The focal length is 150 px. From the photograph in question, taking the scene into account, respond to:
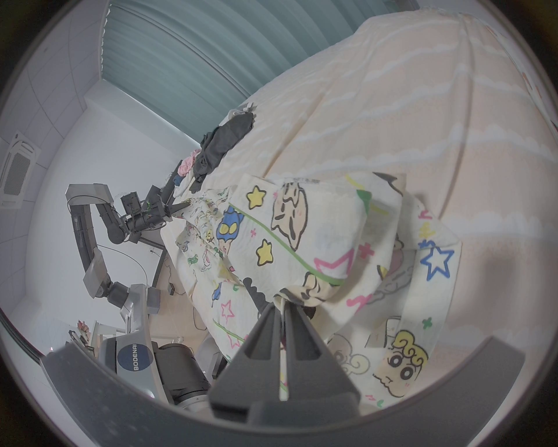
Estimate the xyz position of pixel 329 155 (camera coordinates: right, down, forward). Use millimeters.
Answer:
(64, -86, 176)

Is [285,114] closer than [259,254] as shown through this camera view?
No

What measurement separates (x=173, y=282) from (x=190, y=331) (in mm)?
902

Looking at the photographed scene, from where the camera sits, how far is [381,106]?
0.128m

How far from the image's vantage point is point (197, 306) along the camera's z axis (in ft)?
0.888

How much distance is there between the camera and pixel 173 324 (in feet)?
4.116

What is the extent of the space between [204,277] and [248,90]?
188.4cm

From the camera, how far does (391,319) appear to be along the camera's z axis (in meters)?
0.078

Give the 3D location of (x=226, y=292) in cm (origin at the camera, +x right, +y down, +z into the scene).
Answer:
(-6.4, 8.5, 17.1)

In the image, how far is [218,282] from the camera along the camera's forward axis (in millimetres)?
196

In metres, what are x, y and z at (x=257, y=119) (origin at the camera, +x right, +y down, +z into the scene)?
(-0.081, -0.406, 0.514)

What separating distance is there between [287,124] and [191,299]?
0.457m

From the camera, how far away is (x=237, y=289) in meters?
0.161

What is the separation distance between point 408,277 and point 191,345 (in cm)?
151.8

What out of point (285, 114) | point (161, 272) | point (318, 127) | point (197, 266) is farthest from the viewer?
point (161, 272)

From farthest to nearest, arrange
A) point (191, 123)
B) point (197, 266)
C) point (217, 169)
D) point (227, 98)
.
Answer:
point (191, 123) → point (227, 98) → point (217, 169) → point (197, 266)

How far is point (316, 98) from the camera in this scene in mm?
259

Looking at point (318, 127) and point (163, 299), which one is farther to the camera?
point (163, 299)

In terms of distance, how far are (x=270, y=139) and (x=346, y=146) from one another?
9.18 inches

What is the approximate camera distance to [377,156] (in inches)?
4.96

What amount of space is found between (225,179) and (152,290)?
2627 millimetres

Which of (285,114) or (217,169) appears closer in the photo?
(285,114)

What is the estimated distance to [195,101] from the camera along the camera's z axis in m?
1.531
